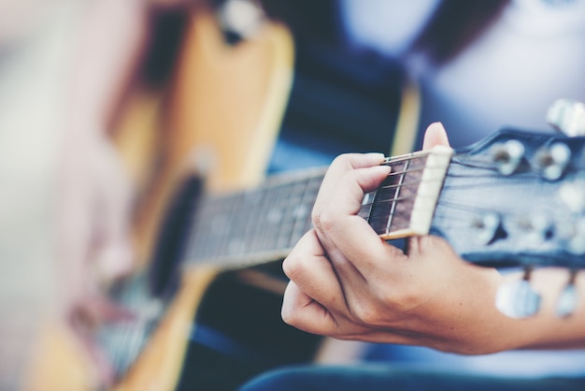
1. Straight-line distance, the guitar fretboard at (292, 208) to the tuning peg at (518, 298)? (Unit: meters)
approx 0.219 m
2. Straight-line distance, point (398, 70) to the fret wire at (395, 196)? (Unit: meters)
approx 0.316 m
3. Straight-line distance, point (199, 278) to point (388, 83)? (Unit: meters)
approx 0.237 m
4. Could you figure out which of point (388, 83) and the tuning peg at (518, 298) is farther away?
Point (388, 83) sits farther back.
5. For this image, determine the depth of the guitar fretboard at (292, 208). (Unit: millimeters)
Maybe 714 mm.
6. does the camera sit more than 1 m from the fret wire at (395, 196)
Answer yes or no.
no
